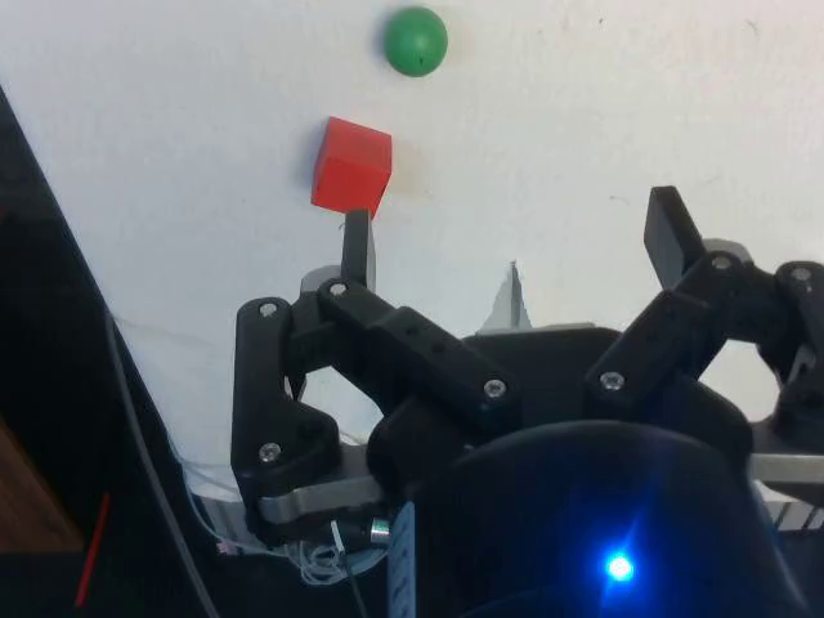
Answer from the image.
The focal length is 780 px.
A grasp on the red cube requires a jaw opening of about 0.05 metres.
The depth at the green ball is 0.51 metres.
